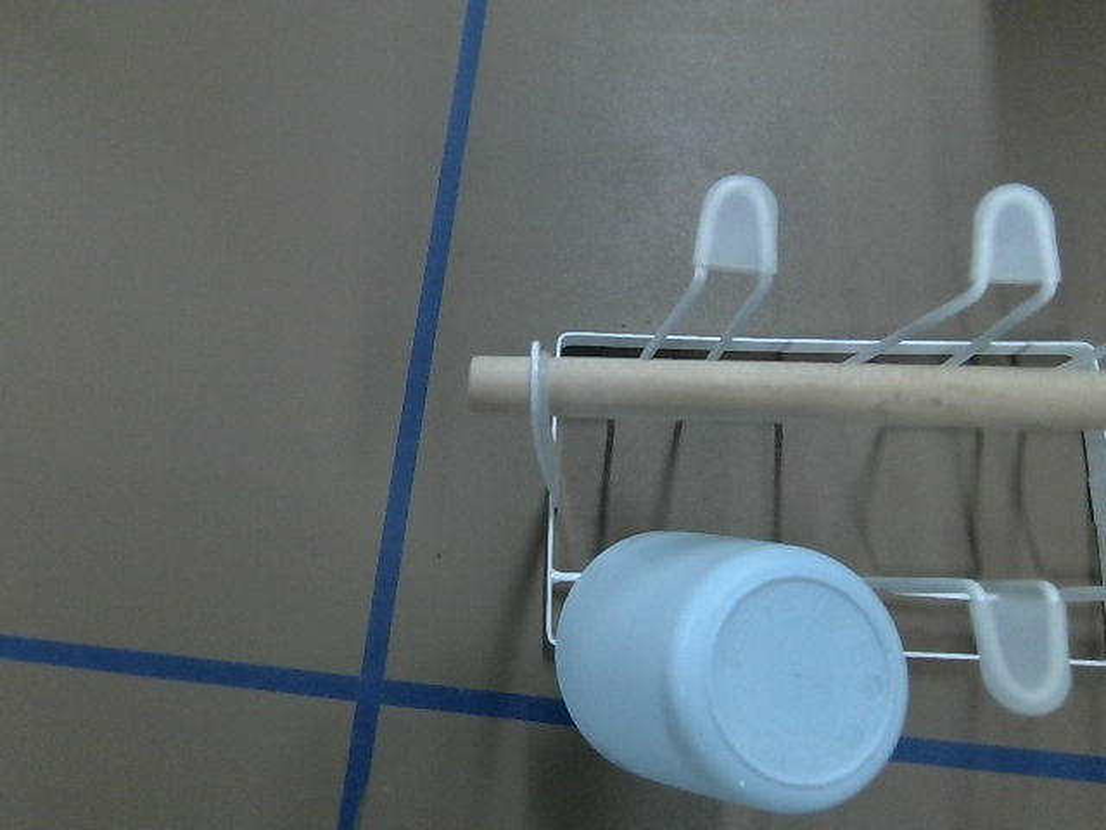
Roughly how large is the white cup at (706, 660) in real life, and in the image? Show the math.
Actual size ≈ 9.6 cm
Endpoints: (558, 625), (904, 707)
Size in the image = √((904 − 558)² + (707 − 625)²) = 356 px
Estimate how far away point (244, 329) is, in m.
0.368
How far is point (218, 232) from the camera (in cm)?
38.0
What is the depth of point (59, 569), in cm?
34.6
